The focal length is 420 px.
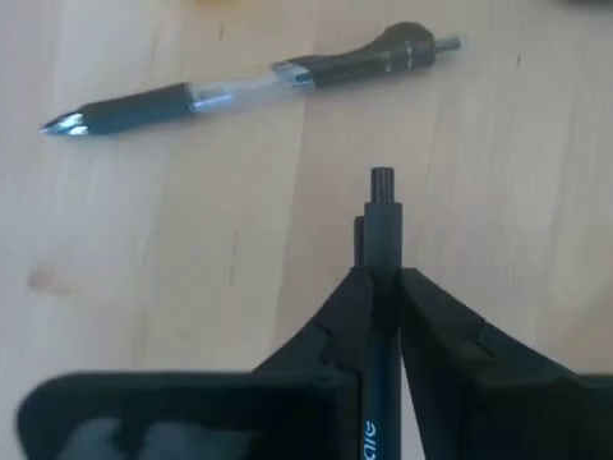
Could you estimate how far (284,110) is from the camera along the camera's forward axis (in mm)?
143

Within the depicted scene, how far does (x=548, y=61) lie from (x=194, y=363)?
160 mm

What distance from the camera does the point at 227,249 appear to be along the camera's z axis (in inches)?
5.81

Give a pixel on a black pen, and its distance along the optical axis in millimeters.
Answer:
[379, 243], 100 millimeters

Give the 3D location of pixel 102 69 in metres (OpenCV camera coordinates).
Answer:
(-0.071, -0.056, 0.150)

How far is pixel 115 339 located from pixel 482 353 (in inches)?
5.24

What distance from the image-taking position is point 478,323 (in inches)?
2.90

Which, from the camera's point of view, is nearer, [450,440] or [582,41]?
[450,440]

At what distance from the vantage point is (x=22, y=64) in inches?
6.03

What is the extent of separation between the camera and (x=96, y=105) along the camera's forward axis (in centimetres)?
14.5

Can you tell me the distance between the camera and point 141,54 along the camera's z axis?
0.487ft

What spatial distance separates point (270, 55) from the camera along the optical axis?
143 millimetres

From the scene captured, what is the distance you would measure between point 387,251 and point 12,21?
0.508 feet

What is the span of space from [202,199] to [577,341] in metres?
0.139

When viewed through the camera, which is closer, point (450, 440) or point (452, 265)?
point (450, 440)

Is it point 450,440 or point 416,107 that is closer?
point 450,440

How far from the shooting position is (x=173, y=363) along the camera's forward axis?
152 millimetres

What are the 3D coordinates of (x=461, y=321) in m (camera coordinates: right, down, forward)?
(0.029, 0.017, 0.075)
